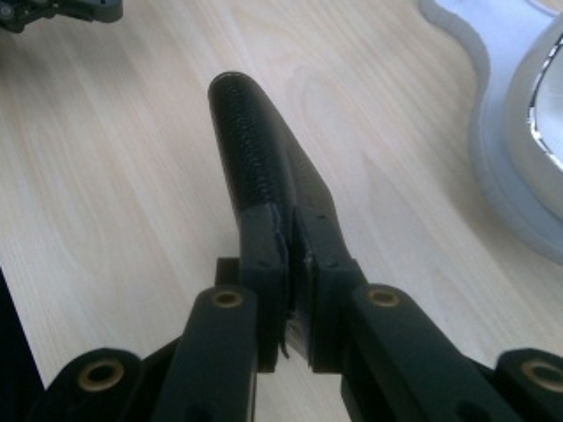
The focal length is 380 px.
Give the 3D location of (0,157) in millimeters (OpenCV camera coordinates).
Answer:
(-212, -41, 269)

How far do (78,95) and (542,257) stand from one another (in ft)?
1.113

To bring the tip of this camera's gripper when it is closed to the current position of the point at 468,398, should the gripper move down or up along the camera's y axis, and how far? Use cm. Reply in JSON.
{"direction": "down", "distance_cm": 1.7}

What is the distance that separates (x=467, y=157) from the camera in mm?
265

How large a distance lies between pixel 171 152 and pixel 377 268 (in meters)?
0.162

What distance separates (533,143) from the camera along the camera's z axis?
0.196 metres

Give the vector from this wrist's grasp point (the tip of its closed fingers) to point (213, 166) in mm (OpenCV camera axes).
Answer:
(-46, -38, 154)

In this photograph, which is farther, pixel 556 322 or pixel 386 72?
pixel 386 72

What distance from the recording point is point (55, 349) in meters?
0.240

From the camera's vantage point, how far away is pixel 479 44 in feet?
0.882

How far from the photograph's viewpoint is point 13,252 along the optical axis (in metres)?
0.253

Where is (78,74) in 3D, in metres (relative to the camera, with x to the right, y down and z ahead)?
(-0.159, -0.107, 0.284)

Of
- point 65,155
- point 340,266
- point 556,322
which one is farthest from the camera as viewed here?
point 65,155

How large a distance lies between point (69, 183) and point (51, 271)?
0.209 feet

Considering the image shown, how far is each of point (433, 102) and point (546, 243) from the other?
11.2cm

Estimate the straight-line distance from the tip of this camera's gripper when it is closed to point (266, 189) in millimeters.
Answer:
15

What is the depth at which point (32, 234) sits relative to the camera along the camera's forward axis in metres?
0.256

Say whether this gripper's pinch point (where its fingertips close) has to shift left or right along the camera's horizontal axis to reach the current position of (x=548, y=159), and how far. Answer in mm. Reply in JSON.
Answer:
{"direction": "right", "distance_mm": 127}

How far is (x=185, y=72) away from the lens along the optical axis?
283mm

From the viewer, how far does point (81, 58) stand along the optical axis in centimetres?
28.7

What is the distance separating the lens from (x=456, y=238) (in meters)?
0.254

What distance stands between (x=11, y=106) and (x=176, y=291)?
0.198 m

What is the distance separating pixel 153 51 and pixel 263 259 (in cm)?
26.4

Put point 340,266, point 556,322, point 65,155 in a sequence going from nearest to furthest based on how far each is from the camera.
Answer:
point 340,266 < point 556,322 < point 65,155

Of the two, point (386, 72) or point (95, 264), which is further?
point (386, 72)

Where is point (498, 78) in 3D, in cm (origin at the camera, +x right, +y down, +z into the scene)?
(13.9, -8.6, 25.9)

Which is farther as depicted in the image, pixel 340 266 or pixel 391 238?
pixel 391 238
